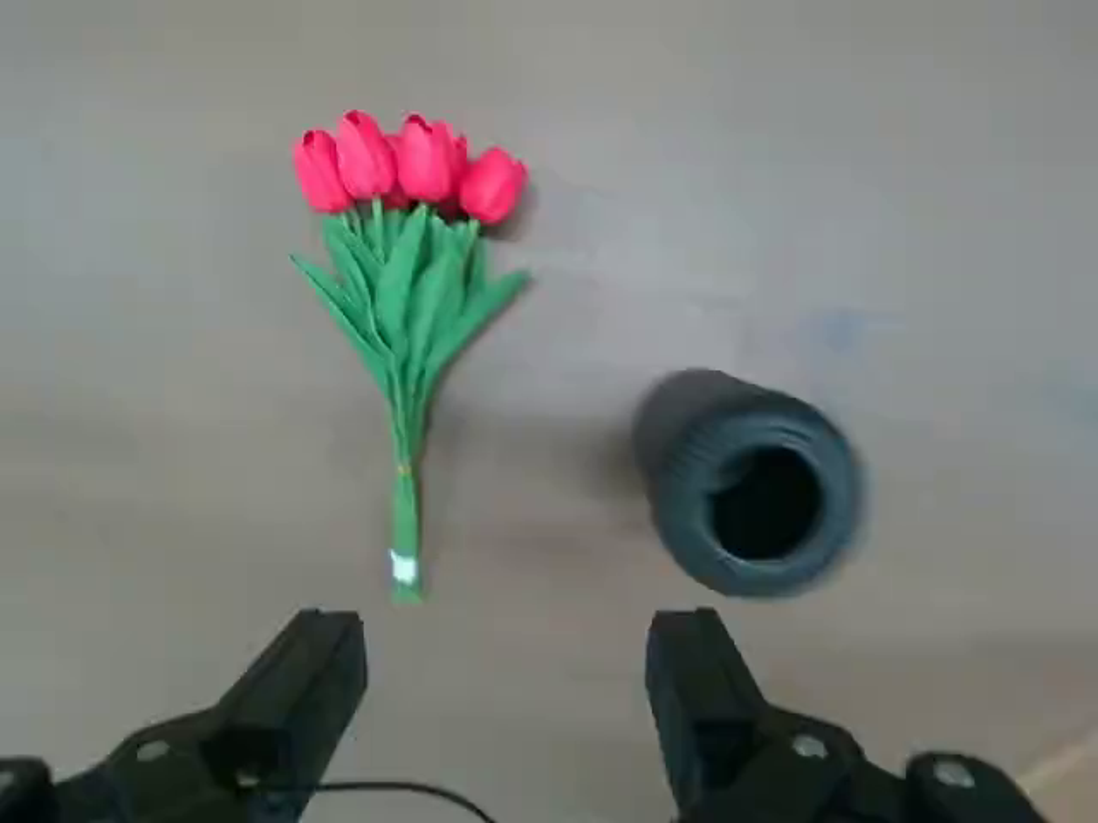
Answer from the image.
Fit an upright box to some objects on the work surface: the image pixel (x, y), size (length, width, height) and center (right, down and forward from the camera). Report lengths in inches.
1. pink tulip bouquet: [409, 287]; [12.4, 5.4, 4.2]; [-4.3, -0.7, 17.3] in

